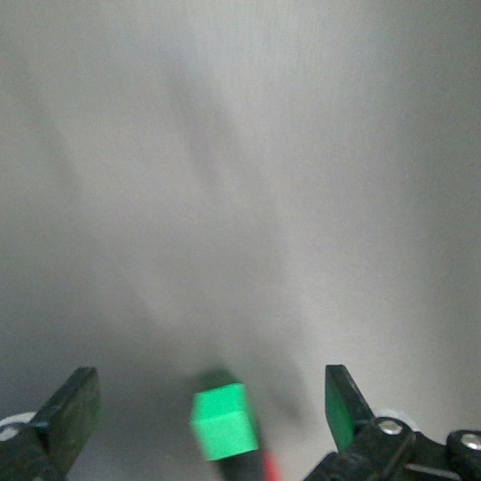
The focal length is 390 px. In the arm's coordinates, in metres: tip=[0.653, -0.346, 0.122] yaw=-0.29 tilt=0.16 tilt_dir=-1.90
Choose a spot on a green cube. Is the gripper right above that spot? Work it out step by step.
Green cube: pixel (221, 421)
Where the gripper would land: (224, 286)
Offset right in the picture ≈ -0.003 m
Offset up in the picture ≈ -0.085 m
Picture right, in the arm's axes = (cos(yaw), sin(yaw)) = (cos(-0.29), sin(-0.29)) = (0.958, -0.286)
Picture up, in the arm's axes = (-sin(yaw), cos(yaw)) = (0.286, 0.958)
Move = offset right × picture right + offset up × picture up = -0.003 × (0.958, -0.286) + (-0.085) × (0.286, 0.958) = (-0.027, -0.081) m
New position = tip + move = (0.653, -0.346) + (-0.027, -0.081) = (0.626, -0.427) m
Distance to move = √((-0.027)² + (-0.081)²) = 0.085 m
Lined up (within 0.02 m)? 0.085 ≥ 0.02, so no
